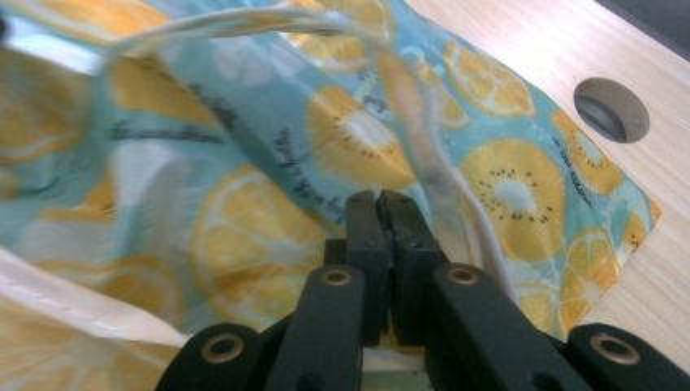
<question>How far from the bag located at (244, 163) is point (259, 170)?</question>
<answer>It's about 0.7 centimetres.</answer>
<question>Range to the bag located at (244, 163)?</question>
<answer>Somewhere near 14.7 centimetres.</answer>
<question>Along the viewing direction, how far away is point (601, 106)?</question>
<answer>Around 22.9 centimetres.</answer>
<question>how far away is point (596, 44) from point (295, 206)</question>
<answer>That's roughly 25.2 centimetres.</answer>
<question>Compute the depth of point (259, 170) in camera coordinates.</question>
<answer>About 14.7 centimetres.</answer>
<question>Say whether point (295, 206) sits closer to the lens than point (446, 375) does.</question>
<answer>no</answer>
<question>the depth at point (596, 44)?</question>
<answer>Point (596, 44) sits about 25.0 centimetres away.</answer>
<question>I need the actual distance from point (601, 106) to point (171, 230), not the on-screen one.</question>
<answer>26.2 centimetres or so.</answer>
